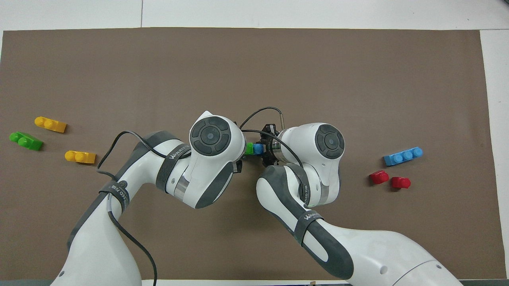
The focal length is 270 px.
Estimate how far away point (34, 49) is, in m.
0.906
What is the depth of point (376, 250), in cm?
39.3
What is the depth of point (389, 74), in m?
0.884
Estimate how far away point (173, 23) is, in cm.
90.2
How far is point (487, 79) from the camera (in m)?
0.878
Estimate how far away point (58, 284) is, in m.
0.332
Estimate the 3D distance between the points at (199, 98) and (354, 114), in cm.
49.8
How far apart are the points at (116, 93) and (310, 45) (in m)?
0.646
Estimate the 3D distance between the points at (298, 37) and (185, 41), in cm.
36.9
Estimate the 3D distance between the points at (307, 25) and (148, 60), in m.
0.538
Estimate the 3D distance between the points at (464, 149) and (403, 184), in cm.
24.5
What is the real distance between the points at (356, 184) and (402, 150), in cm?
17.7
